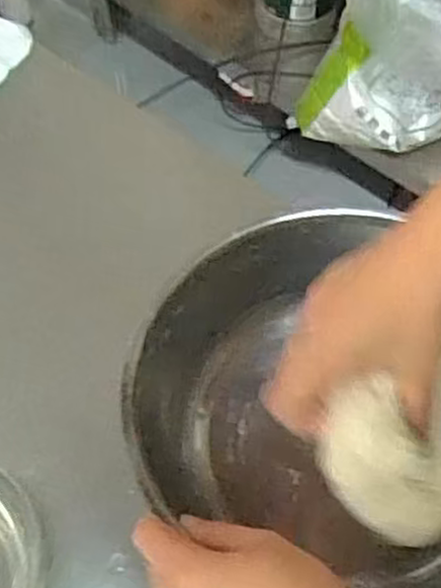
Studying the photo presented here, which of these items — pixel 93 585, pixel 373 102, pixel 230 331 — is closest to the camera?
pixel 93 585

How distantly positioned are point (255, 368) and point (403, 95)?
917 mm

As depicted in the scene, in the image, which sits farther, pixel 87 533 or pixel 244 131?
pixel 244 131

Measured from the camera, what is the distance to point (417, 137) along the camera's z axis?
52.33 inches

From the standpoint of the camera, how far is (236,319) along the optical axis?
52.4 centimetres

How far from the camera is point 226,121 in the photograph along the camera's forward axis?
5.442 ft

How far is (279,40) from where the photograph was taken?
1517mm

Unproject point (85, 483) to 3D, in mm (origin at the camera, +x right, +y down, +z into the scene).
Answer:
(-92, 130, 516)

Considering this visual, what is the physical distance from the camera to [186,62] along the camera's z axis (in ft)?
5.377

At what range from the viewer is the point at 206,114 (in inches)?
64.83

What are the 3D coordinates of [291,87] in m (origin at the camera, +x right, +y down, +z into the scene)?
(0.134, -0.385, 1.442)

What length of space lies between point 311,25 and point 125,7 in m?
0.425

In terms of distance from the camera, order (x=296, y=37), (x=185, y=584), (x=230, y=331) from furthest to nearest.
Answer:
1. (x=296, y=37)
2. (x=230, y=331)
3. (x=185, y=584)

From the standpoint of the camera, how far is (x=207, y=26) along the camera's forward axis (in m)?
1.572

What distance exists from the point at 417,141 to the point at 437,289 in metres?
1.041

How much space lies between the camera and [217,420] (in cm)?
51.1

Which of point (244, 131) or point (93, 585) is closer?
point (93, 585)

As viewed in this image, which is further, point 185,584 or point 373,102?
point 373,102

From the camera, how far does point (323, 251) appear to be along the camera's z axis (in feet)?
1.704

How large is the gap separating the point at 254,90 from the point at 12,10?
0.720 metres

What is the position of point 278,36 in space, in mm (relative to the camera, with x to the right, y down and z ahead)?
(114, -502, 1513)

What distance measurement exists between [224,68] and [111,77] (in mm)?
539

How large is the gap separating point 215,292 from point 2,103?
1.016 ft
